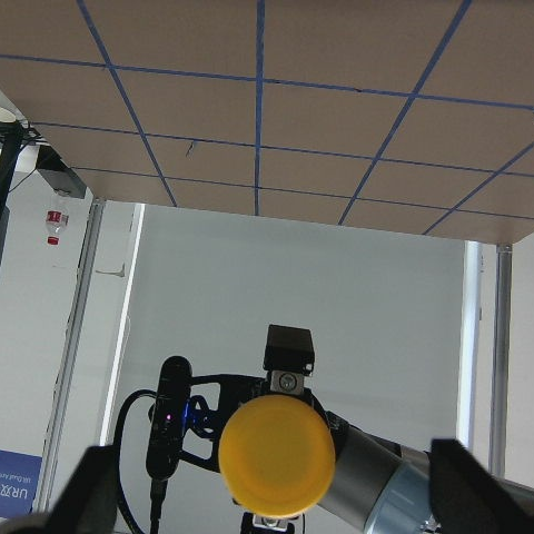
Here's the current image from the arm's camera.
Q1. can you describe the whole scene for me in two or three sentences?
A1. the view looks upside down, with a brown surface marked with a grid of blue lines across the top and pale panels with metal posts below it. near the bottom there's a robot arm with a round yellow-orange piece, black brackets and a cable. a clear bottle with a red cap and label is off to the left, and part of a blue sign shows in the lower left.

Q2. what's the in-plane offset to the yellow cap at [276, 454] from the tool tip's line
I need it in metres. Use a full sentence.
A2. Aligning the claw with the yellow cap at [276, 454] in the tool frame takes 0.011 m to the right and 0.053 m down.

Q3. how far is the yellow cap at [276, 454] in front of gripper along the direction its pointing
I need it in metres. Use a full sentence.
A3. The approach depth from the fingertips to the yellow cap at [276, 454] is about 0.107 m.

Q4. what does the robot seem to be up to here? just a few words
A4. can't tell, no clear task in view

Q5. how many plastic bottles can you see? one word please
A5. one

